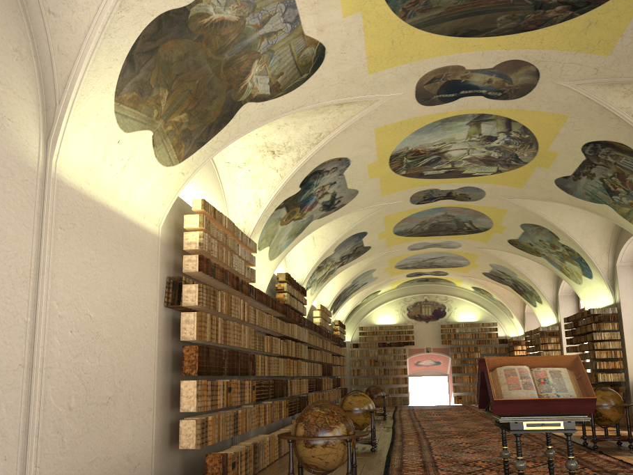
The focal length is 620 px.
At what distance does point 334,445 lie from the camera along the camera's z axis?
321 inches

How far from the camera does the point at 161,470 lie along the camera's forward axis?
9.72 meters

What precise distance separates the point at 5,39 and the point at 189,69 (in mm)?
2567

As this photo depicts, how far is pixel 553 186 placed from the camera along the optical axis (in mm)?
17516

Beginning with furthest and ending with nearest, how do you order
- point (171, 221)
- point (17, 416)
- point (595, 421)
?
point (595, 421) > point (171, 221) > point (17, 416)

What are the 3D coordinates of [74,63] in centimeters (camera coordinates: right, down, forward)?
(-264, -190, 688)

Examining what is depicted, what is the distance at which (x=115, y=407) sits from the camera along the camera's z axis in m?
8.11

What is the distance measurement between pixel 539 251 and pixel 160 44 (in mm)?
19645

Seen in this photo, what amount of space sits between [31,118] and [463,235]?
2083 cm

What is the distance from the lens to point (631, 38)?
33.6 ft

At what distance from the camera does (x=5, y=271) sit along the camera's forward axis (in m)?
6.16

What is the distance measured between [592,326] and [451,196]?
6.41 metres

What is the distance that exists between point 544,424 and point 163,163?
649 cm

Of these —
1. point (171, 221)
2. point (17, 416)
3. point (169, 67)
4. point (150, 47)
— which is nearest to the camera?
point (17, 416)

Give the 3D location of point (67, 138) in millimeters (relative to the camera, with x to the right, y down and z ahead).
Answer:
(-2832, -1126, 7121)

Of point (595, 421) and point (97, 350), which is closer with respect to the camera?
point (97, 350)

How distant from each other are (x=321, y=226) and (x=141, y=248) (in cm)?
1004

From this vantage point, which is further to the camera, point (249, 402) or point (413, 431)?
point (413, 431)

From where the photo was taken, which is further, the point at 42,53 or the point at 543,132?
the point at 543,132

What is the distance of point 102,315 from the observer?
26.0 ft

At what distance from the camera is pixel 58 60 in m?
6.94

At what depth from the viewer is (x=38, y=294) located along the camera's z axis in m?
6.64

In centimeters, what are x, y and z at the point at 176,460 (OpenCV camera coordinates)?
(-237, 378, 1039)
